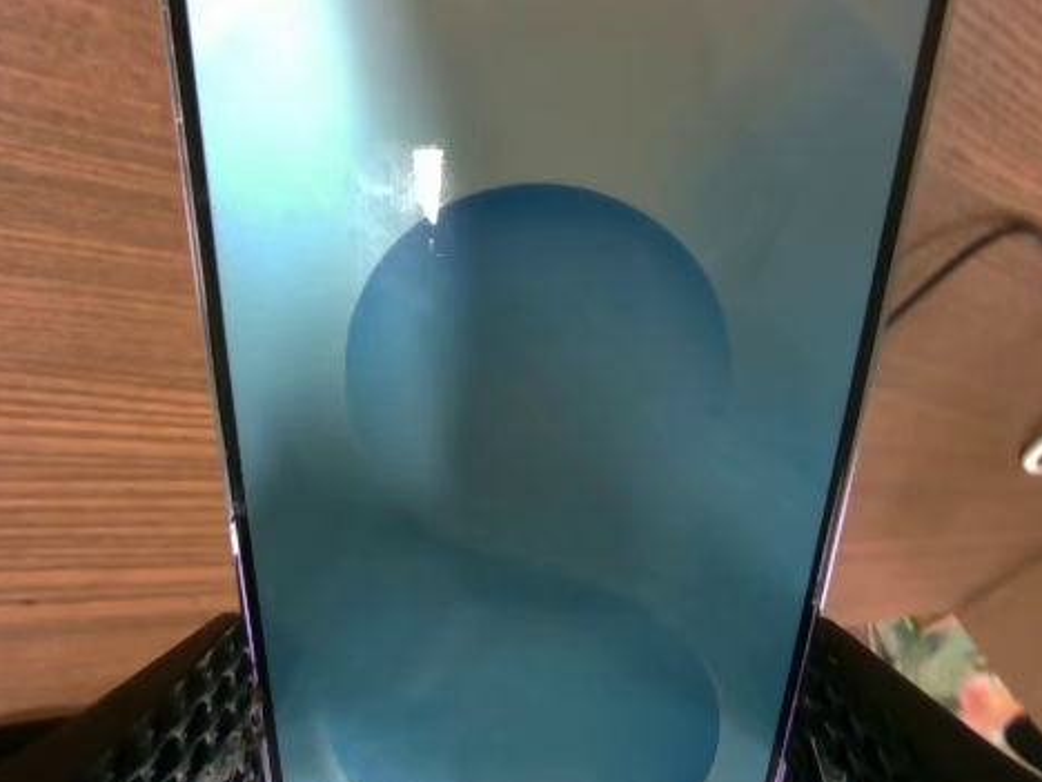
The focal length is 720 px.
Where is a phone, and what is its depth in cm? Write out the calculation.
Location: (548, 197)
Endpoints: (217, 396), (862, 396)
Apparent size = 862 - 217 = 645 px
Physical size ≈ 7.2 cm
Depth = focal length * physical size / apparent size = 720 * 7.2 / 645 = 8.0 cm
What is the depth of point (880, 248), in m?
0.076
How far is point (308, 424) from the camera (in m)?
0.081
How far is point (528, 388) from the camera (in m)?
0.081
